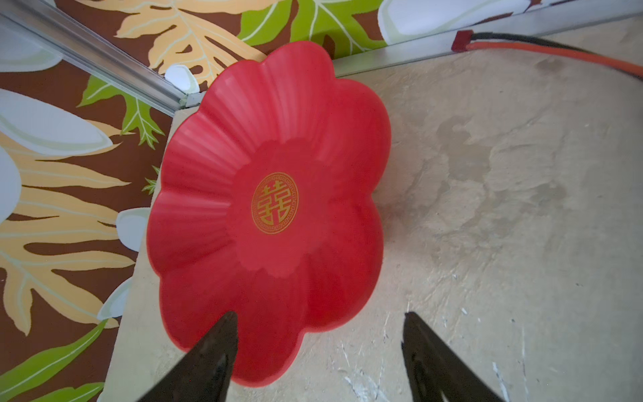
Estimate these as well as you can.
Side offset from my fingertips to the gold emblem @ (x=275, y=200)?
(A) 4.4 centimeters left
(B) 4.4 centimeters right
A
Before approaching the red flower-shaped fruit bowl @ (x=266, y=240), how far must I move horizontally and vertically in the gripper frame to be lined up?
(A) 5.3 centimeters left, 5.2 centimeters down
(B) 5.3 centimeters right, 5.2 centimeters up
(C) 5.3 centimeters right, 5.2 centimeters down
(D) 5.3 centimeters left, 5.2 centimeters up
A
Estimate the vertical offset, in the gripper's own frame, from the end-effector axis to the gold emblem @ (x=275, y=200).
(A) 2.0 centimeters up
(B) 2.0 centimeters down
B
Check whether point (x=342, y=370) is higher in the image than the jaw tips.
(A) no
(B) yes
A
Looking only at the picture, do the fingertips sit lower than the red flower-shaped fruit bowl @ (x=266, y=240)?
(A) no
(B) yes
B
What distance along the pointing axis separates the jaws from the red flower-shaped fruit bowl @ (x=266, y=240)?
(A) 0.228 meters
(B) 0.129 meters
B
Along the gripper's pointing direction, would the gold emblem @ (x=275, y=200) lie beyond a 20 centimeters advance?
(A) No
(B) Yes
A
